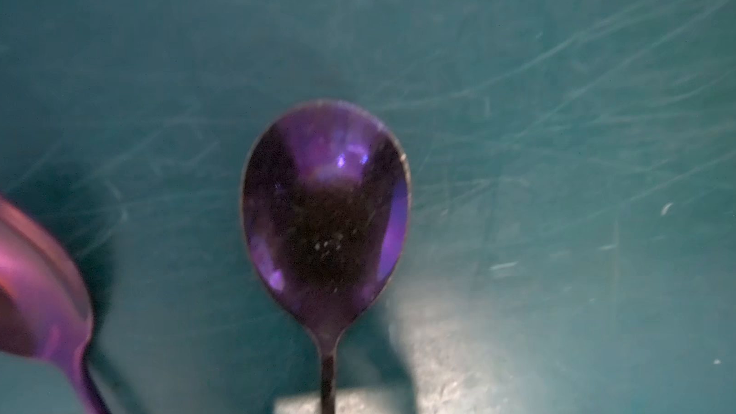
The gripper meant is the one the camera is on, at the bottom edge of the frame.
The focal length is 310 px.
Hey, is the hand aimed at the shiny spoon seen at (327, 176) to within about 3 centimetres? No
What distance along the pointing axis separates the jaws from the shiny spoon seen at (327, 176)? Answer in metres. 0.013 metres
